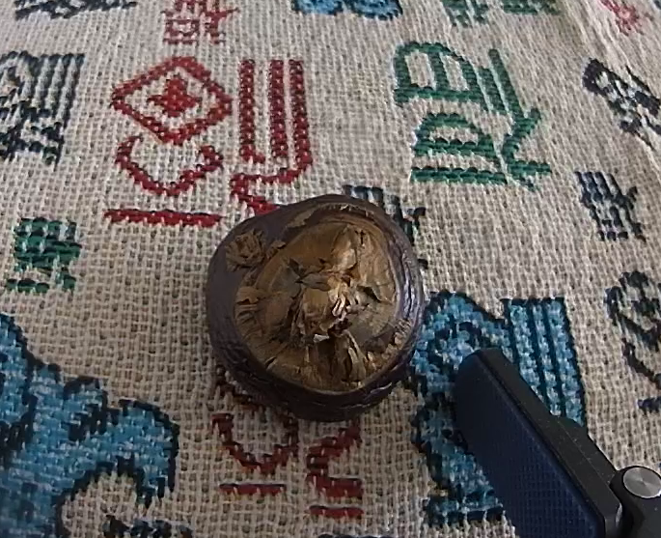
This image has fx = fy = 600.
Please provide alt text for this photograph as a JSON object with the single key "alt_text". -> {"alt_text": "A dark, rounded object with a papery brown top rests on a beige woven cloth decorated with red, green, blue and black designs."}
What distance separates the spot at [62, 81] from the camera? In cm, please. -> The camera is separated from the spot at [62, 81] by 14.4cm.
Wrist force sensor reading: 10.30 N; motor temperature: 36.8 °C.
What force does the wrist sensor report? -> The wrist sensor reports a force of 10.30 N.
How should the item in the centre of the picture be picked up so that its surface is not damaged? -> It should be held gently by its sides, avoiding pressure on the flaky, papery layers on top.
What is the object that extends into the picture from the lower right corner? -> It appears to be a gripper finger with a dark blue textured pad.
